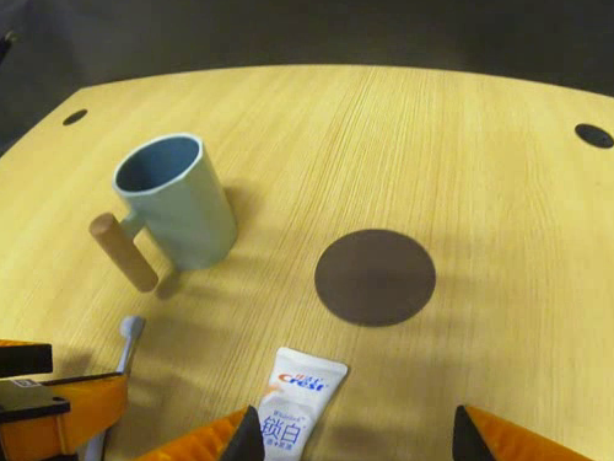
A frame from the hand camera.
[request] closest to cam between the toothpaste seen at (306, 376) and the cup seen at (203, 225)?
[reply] the toothpaste
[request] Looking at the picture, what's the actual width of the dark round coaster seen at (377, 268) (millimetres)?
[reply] 83 mm
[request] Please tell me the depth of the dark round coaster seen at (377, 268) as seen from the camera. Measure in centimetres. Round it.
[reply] 28 cm
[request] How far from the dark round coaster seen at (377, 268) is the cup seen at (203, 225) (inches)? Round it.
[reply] 5 in
